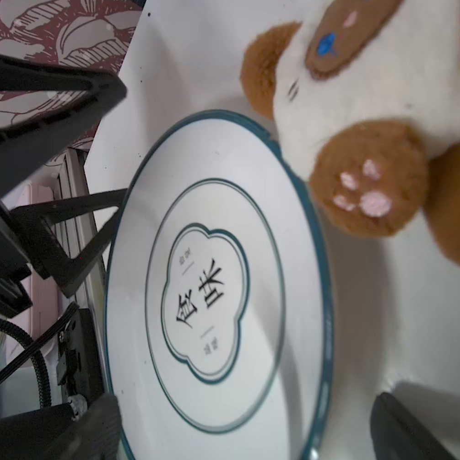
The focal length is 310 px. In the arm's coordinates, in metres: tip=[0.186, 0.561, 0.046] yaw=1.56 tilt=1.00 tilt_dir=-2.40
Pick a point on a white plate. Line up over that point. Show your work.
White plate: pixel (219, 316)
Going straight down, the gripper lands at: (279, 397)
Offset right in the image ≈ -0.036 m
Offset up in the image ≈ 0.024 m
Image right, in the arm's axes = (cos(yaw), sin(yaw)) = (cos(1.56), sin(1.56)) = (0.011, 1.000)
Image up, in the arm's axes = (-sin(yaw), cos(yaw)) = (-1.000, 0.011)
Move = offset right × image right + offset up × image up = -0.036 × (0.011, 1.000) + 0.024 × (-1.000, 0.011) = (-0.024, -0.036) m
Goal = tip + move = (0.186, 0.561) + (-0.024, -0.036) = (0.162, 0.525) m
Length of the move = √((-0.024)² + (-0.036)²) = 0.043 m
Lined up already (within 0.02 m)? 0.043 ≥ 0.02, so no
